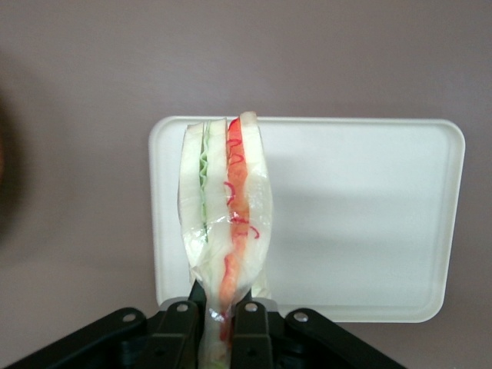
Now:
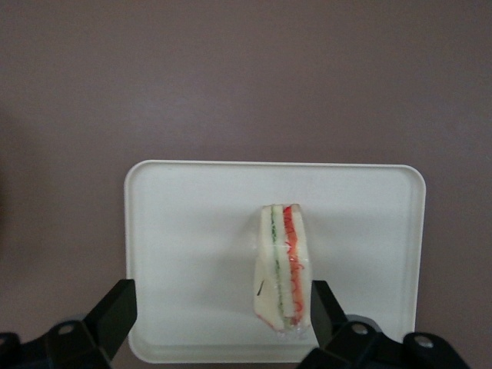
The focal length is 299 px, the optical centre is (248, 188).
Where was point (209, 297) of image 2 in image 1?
hidden
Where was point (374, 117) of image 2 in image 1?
[412, 68]
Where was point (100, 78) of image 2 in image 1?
[121, 31]
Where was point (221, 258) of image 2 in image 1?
hidden
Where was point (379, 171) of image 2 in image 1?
[415, 128]
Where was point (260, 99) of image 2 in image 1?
[290, 51]
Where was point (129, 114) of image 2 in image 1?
[152, 68]
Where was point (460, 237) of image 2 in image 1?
out of view
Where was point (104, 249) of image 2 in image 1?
[131, 209]
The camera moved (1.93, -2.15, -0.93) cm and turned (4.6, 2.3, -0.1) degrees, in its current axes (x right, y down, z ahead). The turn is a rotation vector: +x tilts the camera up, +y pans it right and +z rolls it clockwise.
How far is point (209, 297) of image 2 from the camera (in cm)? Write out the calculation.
In image 1: hidden, so can't triangulate
Depth by eye ≈ 38.9 cm
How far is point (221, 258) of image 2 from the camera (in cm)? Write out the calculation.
In image 1: hidden, so can't triangulate
Depth by eye ≈ 38.4 cm
